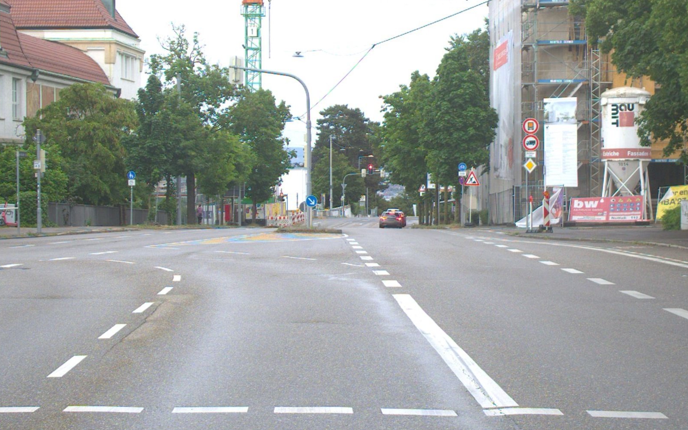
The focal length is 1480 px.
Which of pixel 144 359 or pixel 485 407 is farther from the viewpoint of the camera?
pixel 144 359

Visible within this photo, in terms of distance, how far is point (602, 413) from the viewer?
1006cm

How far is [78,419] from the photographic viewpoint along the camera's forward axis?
9471mm

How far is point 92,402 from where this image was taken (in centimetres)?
1021

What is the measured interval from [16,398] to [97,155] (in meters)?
70.3

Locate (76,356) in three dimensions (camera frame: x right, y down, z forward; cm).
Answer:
(-240, 125, 1321)

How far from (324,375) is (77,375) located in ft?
6.47

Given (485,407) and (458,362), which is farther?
(458,362)

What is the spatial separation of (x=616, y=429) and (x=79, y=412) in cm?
350

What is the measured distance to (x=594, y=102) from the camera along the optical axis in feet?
250

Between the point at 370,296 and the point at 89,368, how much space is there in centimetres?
872

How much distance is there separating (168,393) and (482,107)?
65.8 metres

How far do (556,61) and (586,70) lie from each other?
184 cm

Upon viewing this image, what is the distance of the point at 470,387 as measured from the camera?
11303 mm

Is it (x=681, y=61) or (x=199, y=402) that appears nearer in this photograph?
(x=199, y=402)

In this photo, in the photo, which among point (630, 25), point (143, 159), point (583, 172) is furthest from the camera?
point (143, 159)

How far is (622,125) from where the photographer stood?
71.1 metres

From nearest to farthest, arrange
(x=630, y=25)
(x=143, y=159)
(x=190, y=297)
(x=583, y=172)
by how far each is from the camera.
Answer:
(x=190, y=297) → (x=630, y=25) → (x=583, y=172) → (x=143, y=159)

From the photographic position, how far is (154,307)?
18296 mm

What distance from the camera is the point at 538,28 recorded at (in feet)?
255

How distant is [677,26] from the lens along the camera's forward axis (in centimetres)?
4072

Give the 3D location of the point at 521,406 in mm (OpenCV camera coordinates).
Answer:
(1209, 1301, 10104)

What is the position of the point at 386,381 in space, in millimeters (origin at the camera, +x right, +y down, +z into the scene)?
(328, 1290, 11564)
